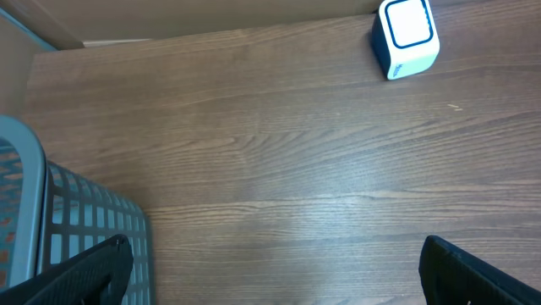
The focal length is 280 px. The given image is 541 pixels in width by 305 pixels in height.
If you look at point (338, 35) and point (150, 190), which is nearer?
point (150, 190)

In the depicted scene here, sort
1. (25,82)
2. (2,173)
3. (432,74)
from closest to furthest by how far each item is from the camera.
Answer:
1. (2,173)
2. (432,74)
3. (25,82)

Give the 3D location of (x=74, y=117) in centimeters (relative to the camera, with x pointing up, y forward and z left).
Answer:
(7.6, 57.5, 41.8)

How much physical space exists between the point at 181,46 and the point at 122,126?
215mm

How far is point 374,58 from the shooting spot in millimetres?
550

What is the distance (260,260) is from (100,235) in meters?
0.241

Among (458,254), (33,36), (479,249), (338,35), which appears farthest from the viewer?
(33,36)

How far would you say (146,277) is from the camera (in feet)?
1.378

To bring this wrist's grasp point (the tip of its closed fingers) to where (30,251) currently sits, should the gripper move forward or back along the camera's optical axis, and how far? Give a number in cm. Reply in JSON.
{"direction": "forward", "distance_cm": 11.6}

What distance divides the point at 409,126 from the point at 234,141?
32.5 centimetres

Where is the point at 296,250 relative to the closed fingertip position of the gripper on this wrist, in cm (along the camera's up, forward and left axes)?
(-12.7, 36.0, -4.0)

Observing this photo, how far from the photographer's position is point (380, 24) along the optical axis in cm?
48.6

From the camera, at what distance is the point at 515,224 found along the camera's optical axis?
1.430 ft

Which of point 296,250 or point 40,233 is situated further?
point 296,250

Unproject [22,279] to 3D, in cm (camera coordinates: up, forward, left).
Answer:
(-9.4, 20.3, 18.7)

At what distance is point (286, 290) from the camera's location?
0.439 meters

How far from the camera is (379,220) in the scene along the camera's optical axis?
45.7cm

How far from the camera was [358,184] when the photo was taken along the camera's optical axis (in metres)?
0.478

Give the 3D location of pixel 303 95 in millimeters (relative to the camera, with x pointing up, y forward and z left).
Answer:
(114, 541, -62)

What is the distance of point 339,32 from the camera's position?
57.7 centimetres

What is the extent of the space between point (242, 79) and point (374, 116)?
0.271 m

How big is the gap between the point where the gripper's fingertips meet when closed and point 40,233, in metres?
0.233

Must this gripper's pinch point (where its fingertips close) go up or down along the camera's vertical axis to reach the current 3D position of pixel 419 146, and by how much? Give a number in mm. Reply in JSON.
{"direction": "up", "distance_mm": 45}

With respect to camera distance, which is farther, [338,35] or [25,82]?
[25,82]

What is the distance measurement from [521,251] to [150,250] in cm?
59.6

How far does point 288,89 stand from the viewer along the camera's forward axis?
1.797 ft

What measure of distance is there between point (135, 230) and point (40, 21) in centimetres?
58.7
